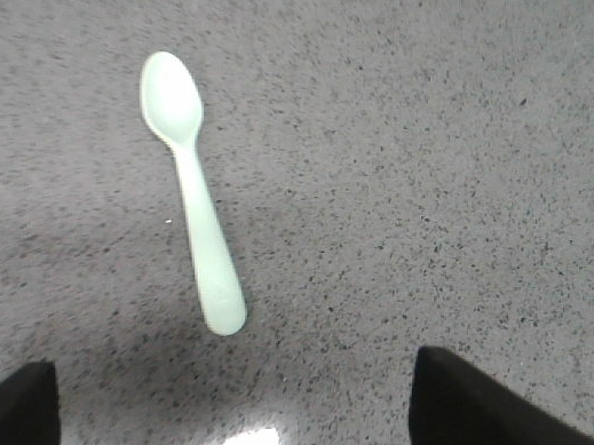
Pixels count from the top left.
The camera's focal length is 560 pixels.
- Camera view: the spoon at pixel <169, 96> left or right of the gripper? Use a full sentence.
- Relative to the gripper, the spoon at pixel <169, 96> is on the left.
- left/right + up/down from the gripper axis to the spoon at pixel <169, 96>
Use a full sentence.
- The alignment correction needed for the spoon at pixel <169, 96> in the gripper's own frame is 31 mm left and 35 mm up.
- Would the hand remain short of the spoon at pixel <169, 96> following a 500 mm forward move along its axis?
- no
